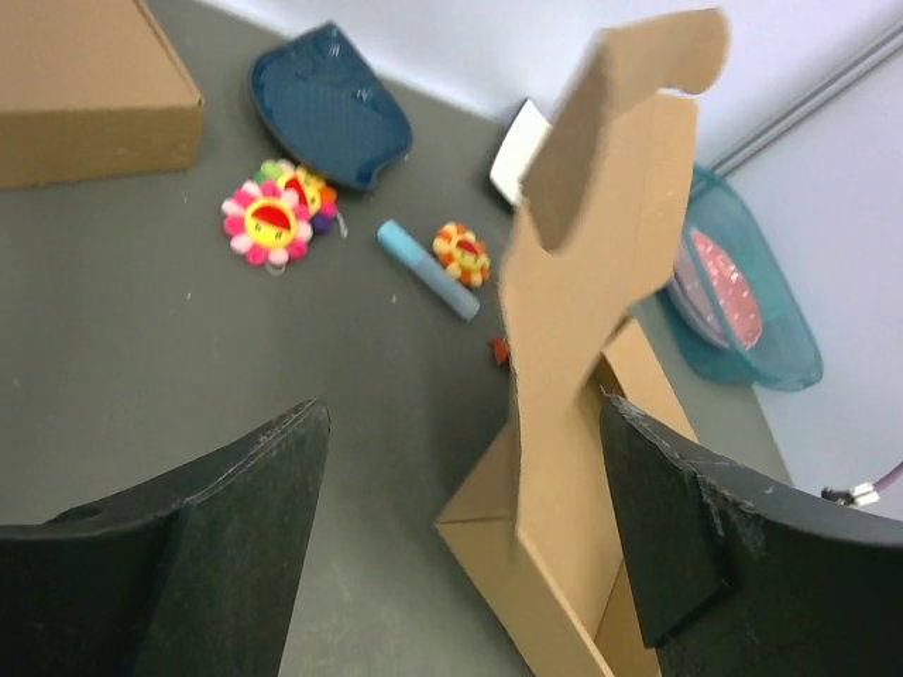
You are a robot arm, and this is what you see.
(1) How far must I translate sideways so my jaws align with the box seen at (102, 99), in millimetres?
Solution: 228 millimetres to the left
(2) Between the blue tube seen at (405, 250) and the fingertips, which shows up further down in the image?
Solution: The fingertips
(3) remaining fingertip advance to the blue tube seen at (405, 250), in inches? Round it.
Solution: 12 inches
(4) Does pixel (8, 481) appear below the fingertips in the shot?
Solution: Yes
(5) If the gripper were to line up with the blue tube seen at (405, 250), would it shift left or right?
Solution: Left
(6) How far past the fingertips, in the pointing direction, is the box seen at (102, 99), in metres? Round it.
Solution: 0.25 metres
